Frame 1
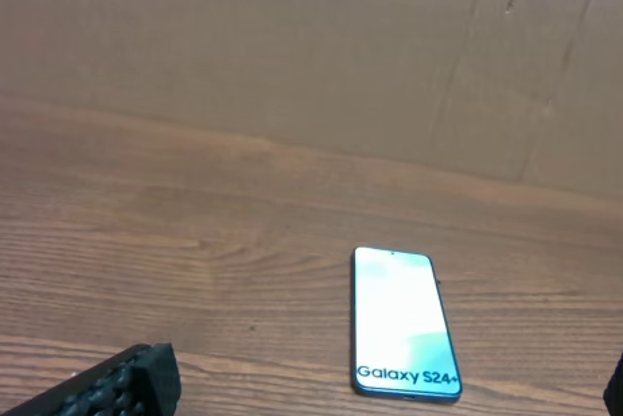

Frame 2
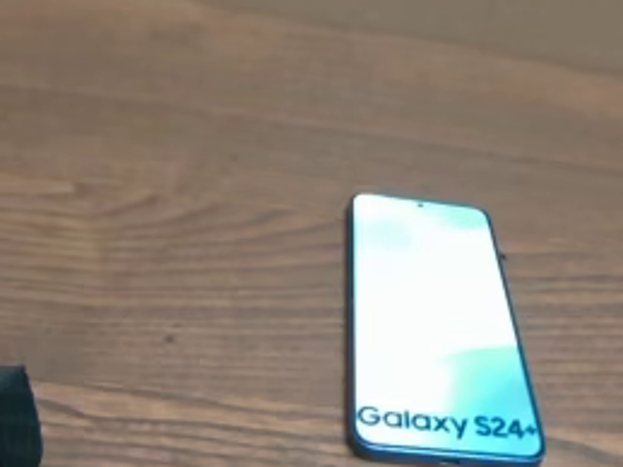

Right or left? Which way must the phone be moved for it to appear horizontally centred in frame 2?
left

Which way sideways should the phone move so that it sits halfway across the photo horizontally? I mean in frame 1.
left

